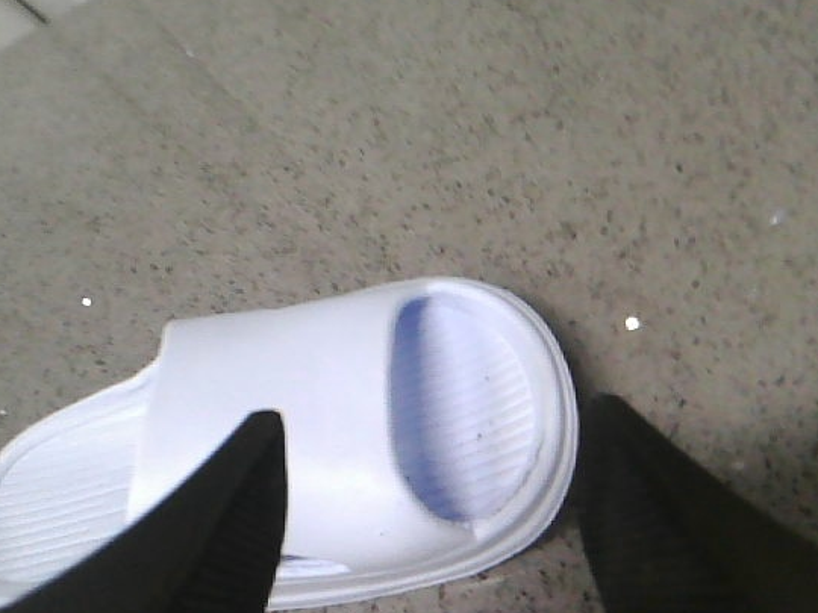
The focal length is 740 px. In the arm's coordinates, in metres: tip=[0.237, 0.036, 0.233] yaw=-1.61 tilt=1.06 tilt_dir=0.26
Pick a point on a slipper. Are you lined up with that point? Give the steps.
Slipper: at (420, 392)
Going straight down, the gripper lands at: (635, 590)
Offset right in the picture ≈ -0.052 m
Offset up in the picture ≈ 0.060 m
Picture right, in the arm's axes = (cos(yaw), sin(yaw)) = (cos(-1.61), sin(-1.61)) = (-0.039, -0.999)
Picture up, in the arm's axes = (-sin(yaw), cos(yaw)) = (0.999, -0.039)
Move = offset right × picture right + offset up × picture up = -0.052 × (-0.039, -0.999) + 0.060 × (0.999, -0.039) = (0.062, 0.050) m
Goal = tip + move = (0.237, 0.036) + (0.062, 0.050) = (0.299, 0.086) m
Length of the move = √(0.062² + 0.050²) = 0.080 m
Lined up (within 0.02 m)? 0.080 ≥ 0.02, so no
